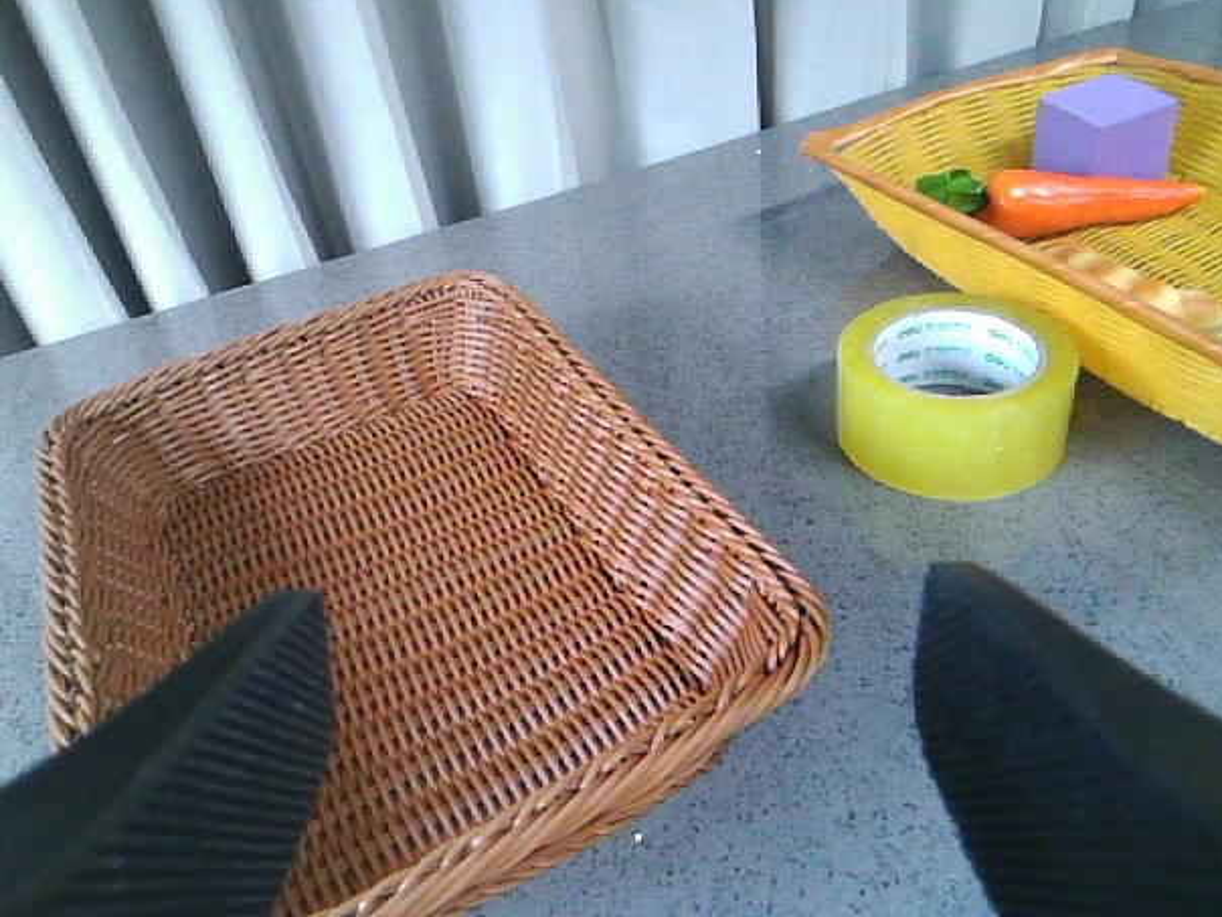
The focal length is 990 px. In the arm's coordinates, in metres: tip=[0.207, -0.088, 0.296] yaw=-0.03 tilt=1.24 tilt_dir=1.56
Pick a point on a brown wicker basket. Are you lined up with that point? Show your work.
Brown wicker basket: at (559, 618)
Going straight down, the gripper lands: below the image
Offset right in the image ~ -0.042 m
Offset up in the image ~ 0.188 m
Image right, in the arm's axes = (cos(yaw), sin(yaw)) = (cos(-0.03), sin(-0.03)) = (1.000, -0.030)
Image up, in the arm's axes = (-sin(yaw), cos(yaw)) = (0.030, 1.000)
Move = offset right * image right + offset up * image up = -0.042 * (1.000, -0.030) + 0.188 * (0.030, 1.000) = (-0.036, 0.189) m
Goal = tip + move = (0.207, -0.088) + (-0.036, 0.189) = (0.171, 0.101) m
Length of the move = sqrt((-0.036)**2 + 0.189**2) = 0.192 m
Lined up (within 0.02 m)? 0.192 >= 0.02, so no
